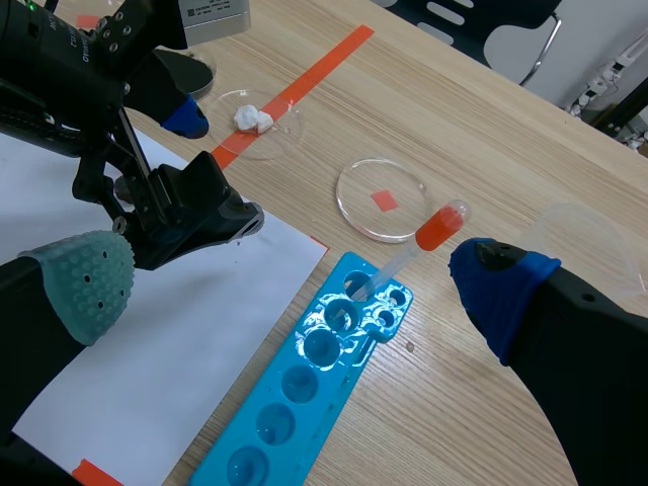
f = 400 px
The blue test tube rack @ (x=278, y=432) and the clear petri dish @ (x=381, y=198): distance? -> 230 mm.
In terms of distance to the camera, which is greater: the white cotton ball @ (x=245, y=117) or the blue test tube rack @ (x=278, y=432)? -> The white cotton ball.
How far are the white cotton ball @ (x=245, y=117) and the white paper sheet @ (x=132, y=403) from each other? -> 251 mm.
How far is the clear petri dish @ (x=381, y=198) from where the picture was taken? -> 372 mm.
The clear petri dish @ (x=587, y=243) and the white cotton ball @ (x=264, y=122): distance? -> 354 mm.
